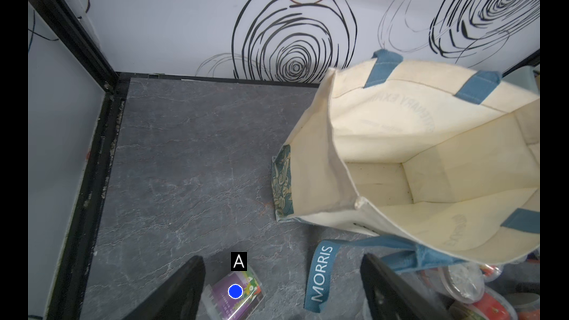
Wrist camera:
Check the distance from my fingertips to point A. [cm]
18.5 centimeters
